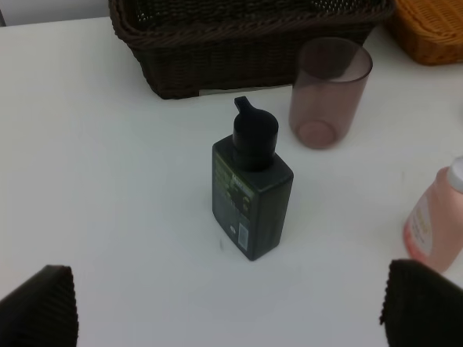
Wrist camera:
Prompt: Determine if the pink bottle seen at (436,223) is positioned left of the end effector.
A. Yes
B. No
Response: B

Prompt: how far forward along the approach axis is the pink bottle seen at (436,223) relative to the finger tips
A. 46.9 centimeters
B. 21.9 centimeters
C. 10.2 centimeters
Response: B

